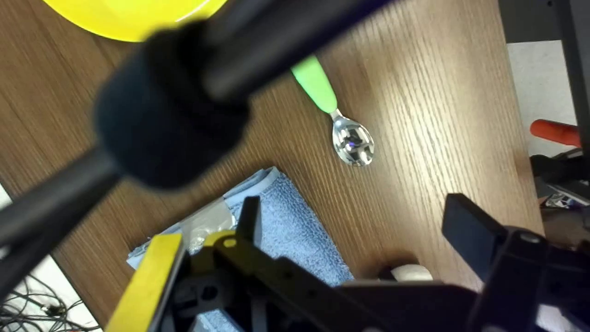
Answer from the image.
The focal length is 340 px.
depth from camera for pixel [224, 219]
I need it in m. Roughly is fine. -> Approximately 0.28 metres.
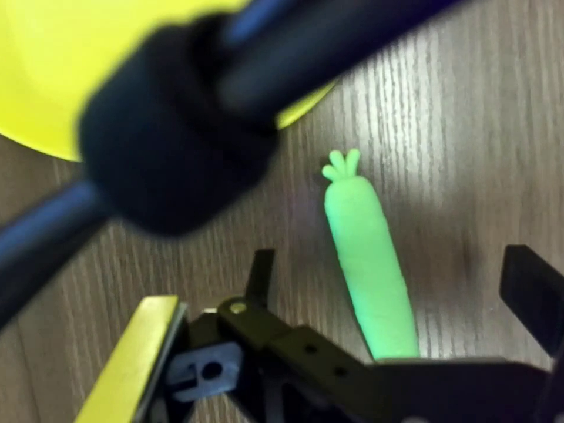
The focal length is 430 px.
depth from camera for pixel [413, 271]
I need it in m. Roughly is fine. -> Approximately 0.17 metres.
